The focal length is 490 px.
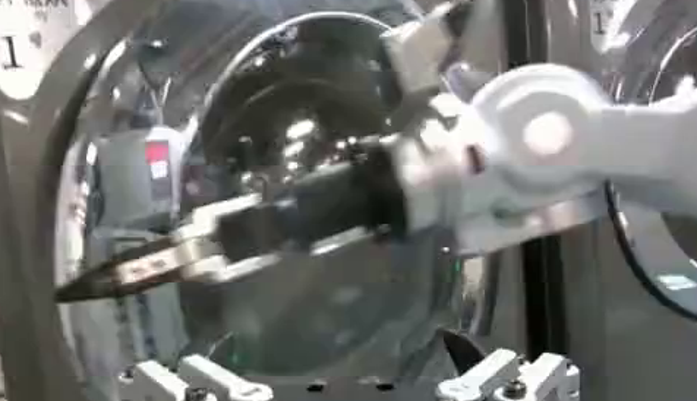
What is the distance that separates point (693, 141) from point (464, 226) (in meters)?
0.13

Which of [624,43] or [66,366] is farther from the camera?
[624,43]

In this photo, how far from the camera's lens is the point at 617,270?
76.9 cm

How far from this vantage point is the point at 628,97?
76.7cm

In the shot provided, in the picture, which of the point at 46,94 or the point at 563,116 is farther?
the point at 46,94

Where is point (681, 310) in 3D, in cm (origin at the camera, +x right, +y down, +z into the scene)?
(53.8, 18.0, 79.7)

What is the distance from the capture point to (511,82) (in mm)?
293

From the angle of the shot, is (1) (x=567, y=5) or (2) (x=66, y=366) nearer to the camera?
(2) (x=66, y=366)

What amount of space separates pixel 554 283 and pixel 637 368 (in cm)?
20.1

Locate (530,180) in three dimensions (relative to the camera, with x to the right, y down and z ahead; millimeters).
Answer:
(106, -11, 290)

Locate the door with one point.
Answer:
[293, 130]

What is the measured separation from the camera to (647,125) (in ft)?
0.92

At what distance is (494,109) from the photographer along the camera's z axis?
29.1cm

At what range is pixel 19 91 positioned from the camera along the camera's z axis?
1.547ft

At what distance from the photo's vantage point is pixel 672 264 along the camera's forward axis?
2.585ft

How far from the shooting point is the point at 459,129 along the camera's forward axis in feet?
0.94

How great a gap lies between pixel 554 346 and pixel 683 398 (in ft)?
0.85

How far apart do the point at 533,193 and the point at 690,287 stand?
684 millimetres
